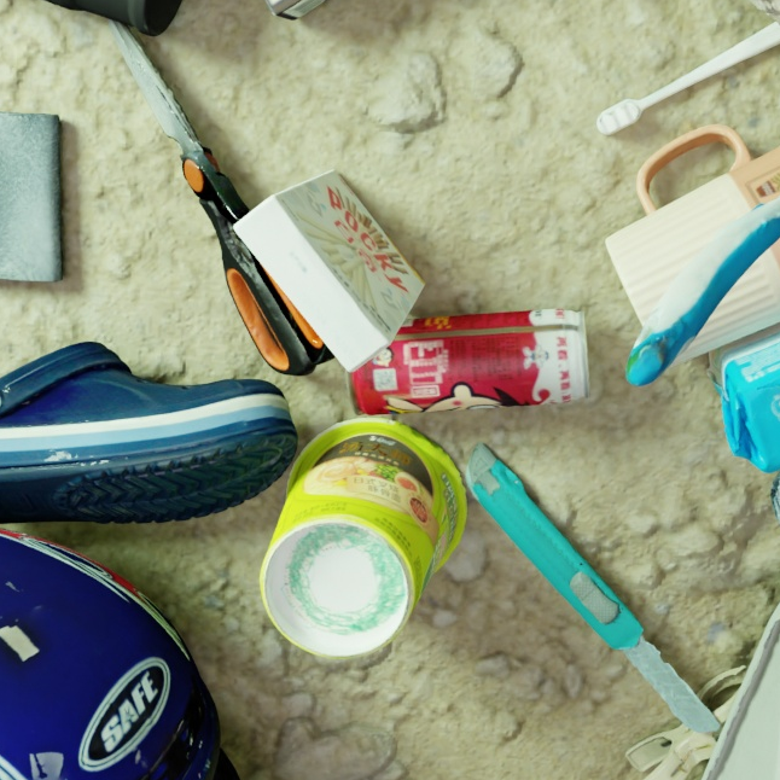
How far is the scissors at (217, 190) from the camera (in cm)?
60.3
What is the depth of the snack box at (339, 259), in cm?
56.2
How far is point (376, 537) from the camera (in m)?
0.56
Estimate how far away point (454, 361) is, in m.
0.60
